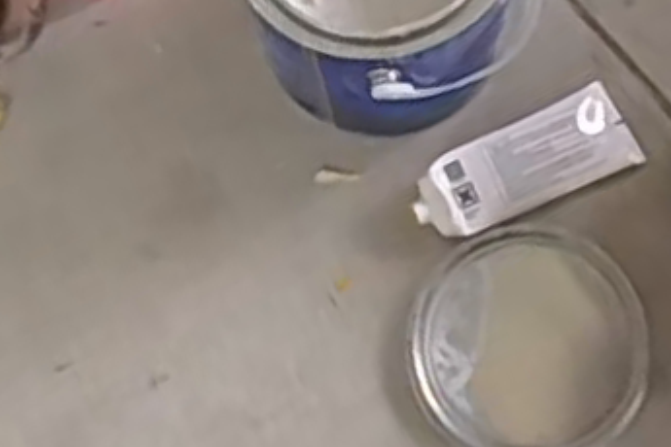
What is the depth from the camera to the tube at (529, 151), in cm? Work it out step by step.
Edge pixels: (416, 217), (624, 118)
Physical size across the line of sight ≈ 13.8 cm
Size in the image = √((624 − 416)² + (217 − 118)²) = 230 px
Focal length ≈ 1280 px
Depth = focal length × physical size ÷ size in the image = 1280 × 13.8 ÷ 230 = 76.8 cm
